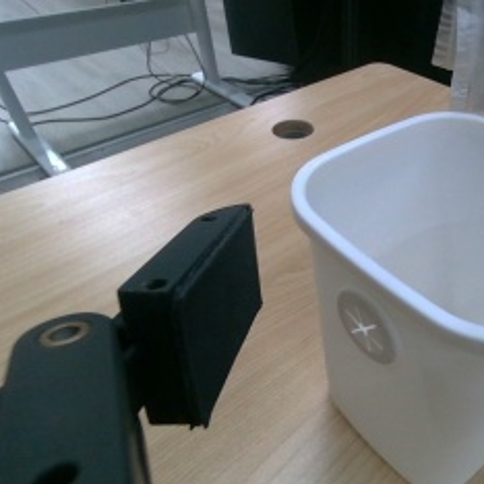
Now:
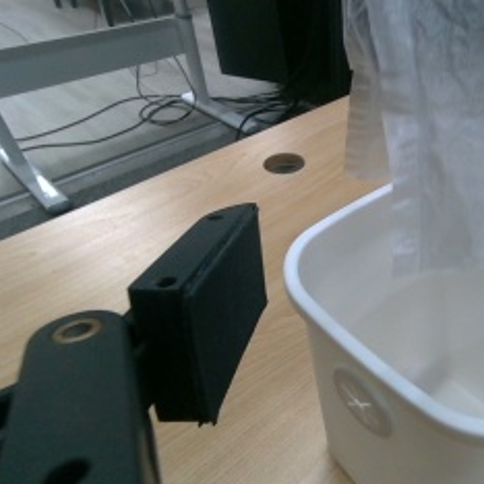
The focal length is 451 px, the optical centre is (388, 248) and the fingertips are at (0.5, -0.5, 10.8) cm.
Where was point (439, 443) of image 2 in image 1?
[445, 359]
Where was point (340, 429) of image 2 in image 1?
[342, 368]
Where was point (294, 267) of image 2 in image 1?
[302, 188]
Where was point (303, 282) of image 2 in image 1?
[311, 203]
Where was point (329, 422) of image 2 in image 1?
[332, 366]
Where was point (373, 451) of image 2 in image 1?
[375, 385]
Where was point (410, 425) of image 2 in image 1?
[416, 340]
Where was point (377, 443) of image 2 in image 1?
[380, 373]
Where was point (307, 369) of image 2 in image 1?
[311, 321]
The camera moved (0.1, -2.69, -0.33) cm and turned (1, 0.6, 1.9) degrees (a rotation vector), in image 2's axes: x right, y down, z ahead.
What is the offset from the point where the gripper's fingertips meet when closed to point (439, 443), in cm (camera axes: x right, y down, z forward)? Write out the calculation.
Match in image 1: (445, 359)
Lens distortion: small
With the camera's turn undone = (445, 359) rotated by (-1, -0.6, -1.9) degrees = (444, 365)
Disparity in y = 365 − 443 = -78 px
Pixels from centre = 365 − 248 = 117 px
Depth = (focal length × move down − pixels from centre × move ahead) / disparity = (451 × (-2.69) − 117 × (-0.33)) / (-78) = (-1213.19 − (-38.61)) / (-78) = -1174.58 / (-78) = 15.1 cm
Right of the camera = (x − centre x) × depth / focal length = (439 − 388) × 15.1 / 451 = 1.7 cm
Down from the camera = (y − centre y) × depth / focal length = (443 − 248) × 15.1 / 451 = 6.5 cm
Offset = (right, down, depth) − fingertips = (1.7, 6.5, 15.1) − (0.5, -0.5, 10.8) = (1.2, 7.0, 4.3) cm
Between the fingers? no
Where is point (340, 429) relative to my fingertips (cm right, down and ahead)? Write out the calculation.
Match in image 1: (342, 368)
Lens distortion: small
With the camera's turn undone = (342, 368) rotated by (-1, -0.6, -1.9) degrees = (341, 378)
Disparity in y = 378 − 429 = -51 px
Pixels from centre = 378 − 248 = 130 px
Depth = (focal length × move down − pixels from centre × move ahead) / disparity = (451 × (-2.69) − 130 × (-0.33)) / (-51) = (-1213.19 − (-42.9)) / (-51) = -1170.29 / (-51) = 22.9 cm
Right of the camera = (x − centre x) × depth / focal length = (340 − 388) × 22.9 / 451 = -2.4 cm
Down from the camera = (y − centre y) × depth / focal length = (429 − 248) × 22.9 / 451 = 9.2 cm
Offset = (right, down, depth) − fingertips = (-2.4, 9.2, 22.9) − (0.5, -0.5, 10.8) = (-2.9, 9.7, 12.1) cm
Between the fingers? no
